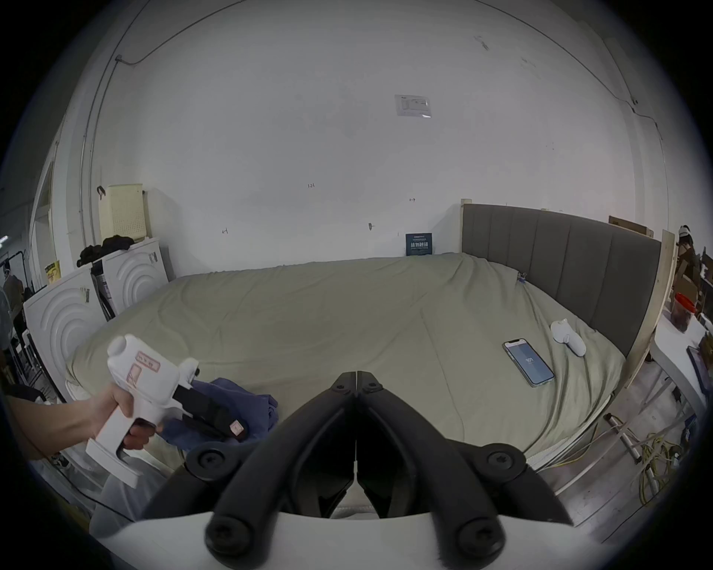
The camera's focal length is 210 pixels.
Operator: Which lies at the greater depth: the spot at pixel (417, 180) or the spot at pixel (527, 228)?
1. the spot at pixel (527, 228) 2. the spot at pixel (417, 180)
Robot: 2.
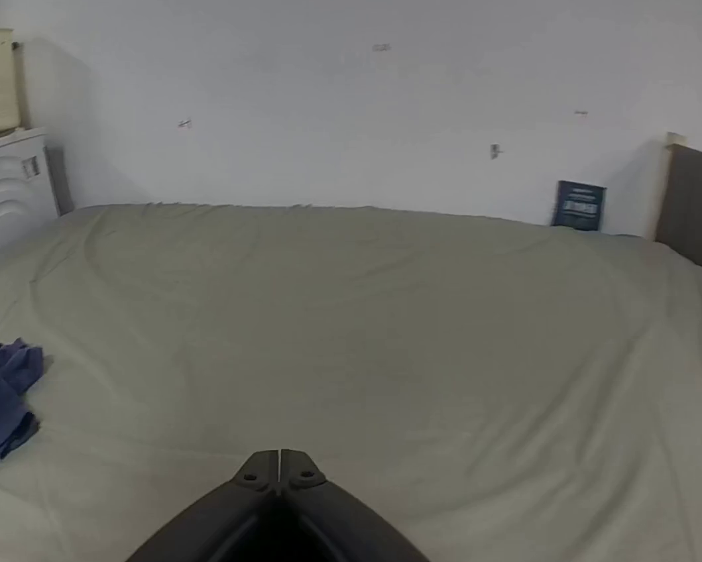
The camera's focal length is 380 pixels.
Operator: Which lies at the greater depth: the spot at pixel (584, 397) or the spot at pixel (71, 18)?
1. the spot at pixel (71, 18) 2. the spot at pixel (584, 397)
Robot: 1.
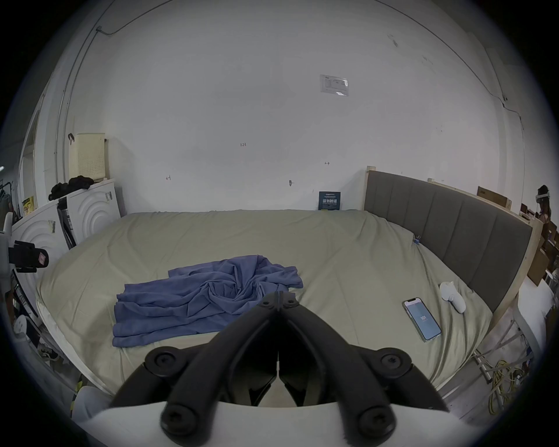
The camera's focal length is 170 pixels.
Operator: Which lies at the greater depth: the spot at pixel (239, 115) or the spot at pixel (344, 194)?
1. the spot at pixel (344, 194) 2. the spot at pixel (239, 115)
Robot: 1.
